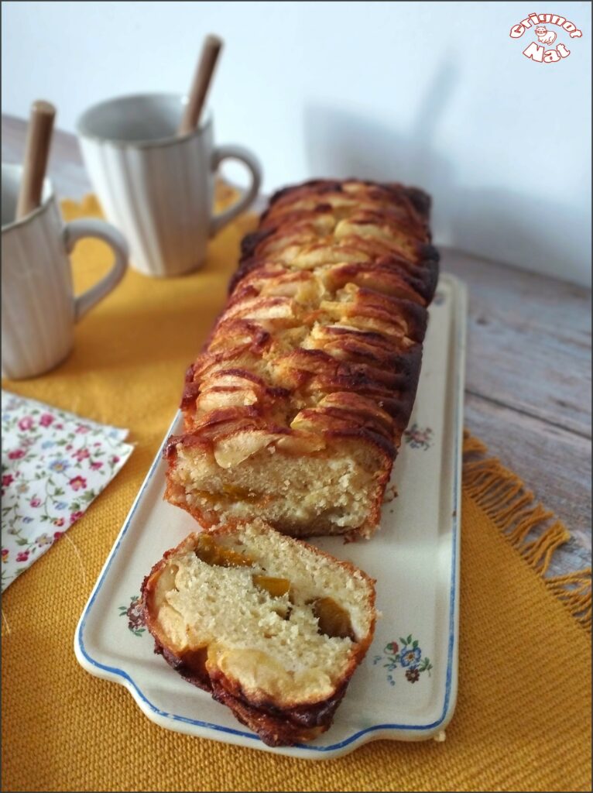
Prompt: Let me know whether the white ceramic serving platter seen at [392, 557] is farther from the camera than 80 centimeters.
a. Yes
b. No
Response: b

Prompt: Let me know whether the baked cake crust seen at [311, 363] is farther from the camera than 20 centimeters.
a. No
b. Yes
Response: b

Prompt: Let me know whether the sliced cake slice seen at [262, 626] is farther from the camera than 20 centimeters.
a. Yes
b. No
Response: a

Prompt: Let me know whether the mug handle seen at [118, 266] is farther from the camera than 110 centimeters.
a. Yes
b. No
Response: b

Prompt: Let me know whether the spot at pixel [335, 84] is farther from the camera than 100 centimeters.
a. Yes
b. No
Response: b

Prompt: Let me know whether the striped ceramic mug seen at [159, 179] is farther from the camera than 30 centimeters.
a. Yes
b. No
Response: a

